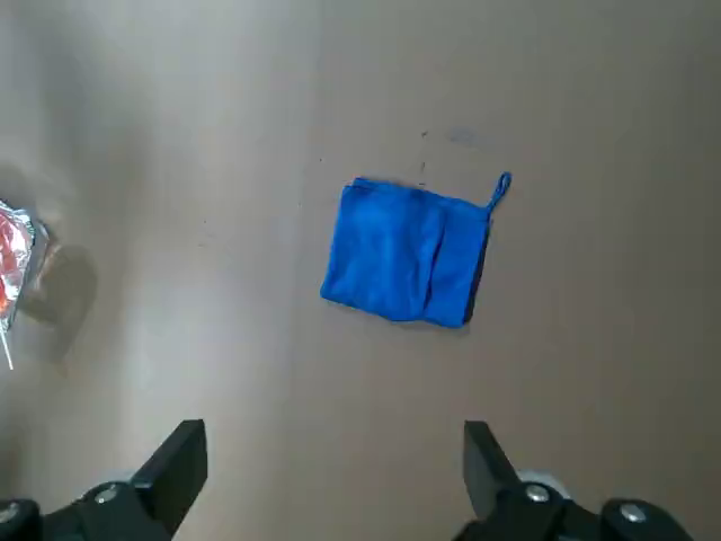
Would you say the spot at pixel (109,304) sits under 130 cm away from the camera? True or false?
true

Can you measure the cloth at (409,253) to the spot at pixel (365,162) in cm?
11.4 cm

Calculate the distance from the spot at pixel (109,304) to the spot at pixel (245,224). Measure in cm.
19.9 cm

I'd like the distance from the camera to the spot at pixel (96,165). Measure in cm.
51.3 cm

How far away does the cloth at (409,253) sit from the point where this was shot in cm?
49.5 cm

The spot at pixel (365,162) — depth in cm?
49.7 cm

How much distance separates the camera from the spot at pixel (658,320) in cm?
50.0 cm

